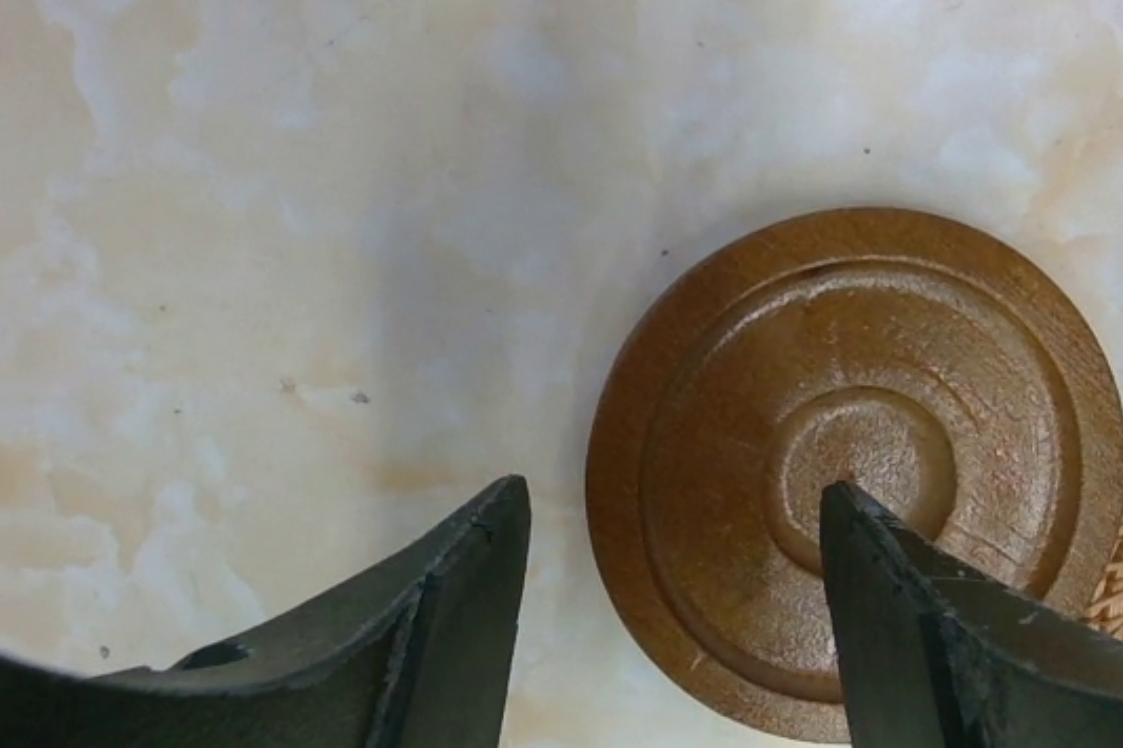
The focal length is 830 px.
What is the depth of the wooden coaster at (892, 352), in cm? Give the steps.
True size ~ 10.9 cm
Edge pixels: (608, 589), (1088, 330)
Apparent size = sqrt((1088 - 608)**2 + (589 - 330)**2) = 545 px
Distance = focal length * true size / apparent size = 830 * 10.9 / 545 = 16.6 cm
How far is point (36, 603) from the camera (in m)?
0.168
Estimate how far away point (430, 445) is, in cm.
16.8
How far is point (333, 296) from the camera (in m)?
0.163
